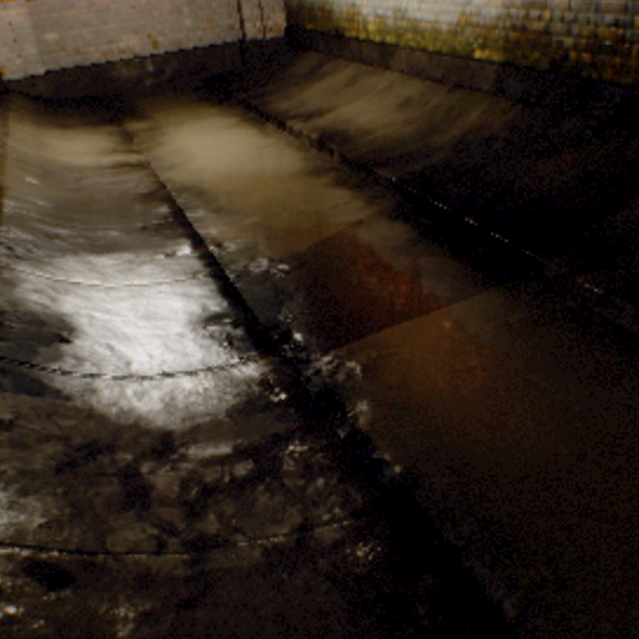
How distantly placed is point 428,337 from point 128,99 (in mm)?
9785

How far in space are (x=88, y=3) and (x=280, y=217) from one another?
7681mm

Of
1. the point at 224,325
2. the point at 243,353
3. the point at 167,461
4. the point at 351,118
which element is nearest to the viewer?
the point at 167,461

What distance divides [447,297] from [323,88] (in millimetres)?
6028

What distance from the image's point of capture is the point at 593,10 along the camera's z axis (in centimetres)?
565

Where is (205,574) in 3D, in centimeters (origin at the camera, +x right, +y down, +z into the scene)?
(-35, 79, 227)

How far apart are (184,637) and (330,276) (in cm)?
304

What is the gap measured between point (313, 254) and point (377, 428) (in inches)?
85.1

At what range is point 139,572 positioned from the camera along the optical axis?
2219 mm

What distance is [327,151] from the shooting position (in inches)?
294

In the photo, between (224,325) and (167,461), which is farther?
(224,325)

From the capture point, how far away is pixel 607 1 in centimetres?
549

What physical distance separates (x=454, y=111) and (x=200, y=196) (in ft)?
8.06

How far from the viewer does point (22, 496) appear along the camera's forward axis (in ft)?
7.77

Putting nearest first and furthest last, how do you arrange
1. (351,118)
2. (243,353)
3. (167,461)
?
(167,461)
(243,353)
(351,118)

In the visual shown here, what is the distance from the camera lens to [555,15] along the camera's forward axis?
6067mm

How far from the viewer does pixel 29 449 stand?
2.63 m

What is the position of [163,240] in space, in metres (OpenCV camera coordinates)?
(-1.11, -0.54, 5.35)

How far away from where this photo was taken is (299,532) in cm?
247

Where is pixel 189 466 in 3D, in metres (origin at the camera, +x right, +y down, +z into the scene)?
(-0.50, 0.56, 2.81)

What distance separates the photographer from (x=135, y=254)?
16.6 ft

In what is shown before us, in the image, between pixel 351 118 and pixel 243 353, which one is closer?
pixel 243 353
